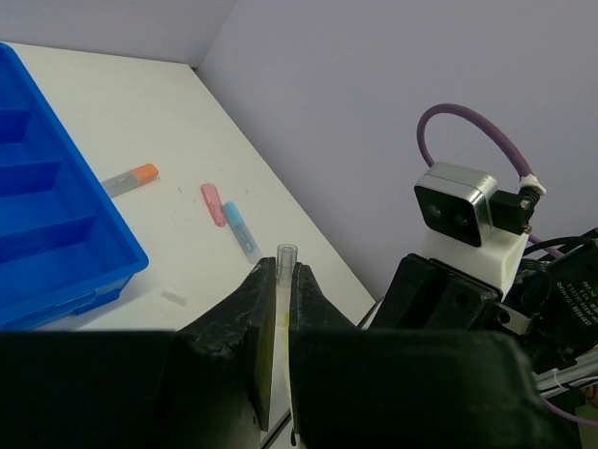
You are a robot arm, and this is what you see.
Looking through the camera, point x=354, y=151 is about 0.78 metres away.
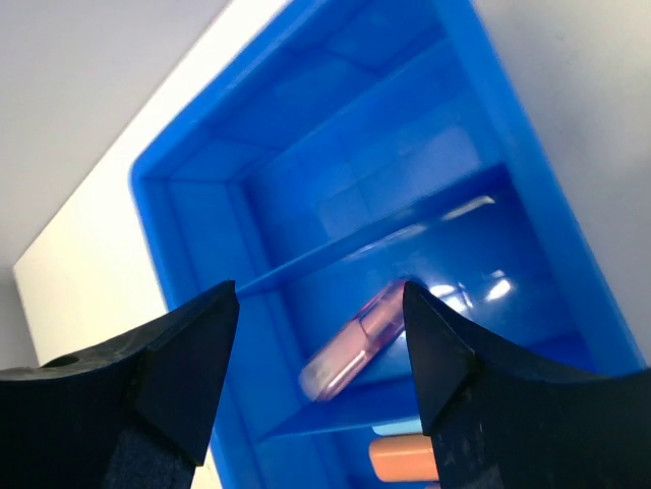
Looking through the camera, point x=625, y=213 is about 0.17 metres away.
